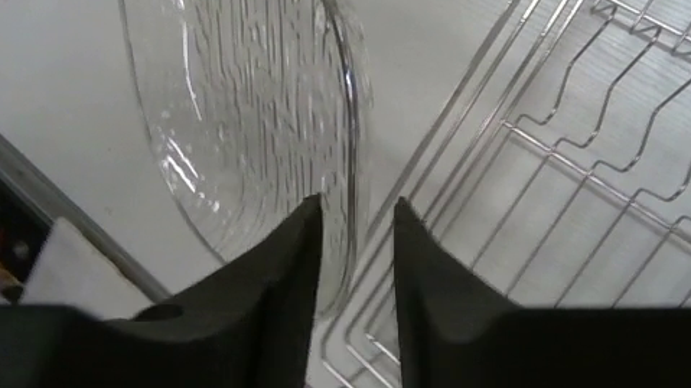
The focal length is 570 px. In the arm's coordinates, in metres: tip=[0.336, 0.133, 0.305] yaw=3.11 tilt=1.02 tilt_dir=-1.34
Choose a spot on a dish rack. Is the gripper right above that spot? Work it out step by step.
Dish rack: at (632, 147)
Spot straight below the gripper: (527, 199)
Gap right in the image: about 0.073 m
Gap up in the image: about 0.036 m
Image right, in the arm's axes = (cos(yaw), sin(yaw)) = (cos(3.11), sin(3.11)) = (-1.000, 0.032)
Image up, in the arm's axes = (-sin(yaw), cos(yaw)) = (-0.032, -1.000)
Move = gap right * image right + gap up * image up = 0.073 * (-1.000, 0.032) + 0.036 * (-0.032, -1.000) = (-0.074, -0.034) m
Goal = tip + move = (0.336, 0.133) + (-0.074, -0.034) = (0.262, 0.099) m
Length of the move = sqrt((-0.074)^2 + (-0.034)^2) = 0.081 m
Lined up (within 0.02 m)? 0.081 >= 0.02, so no
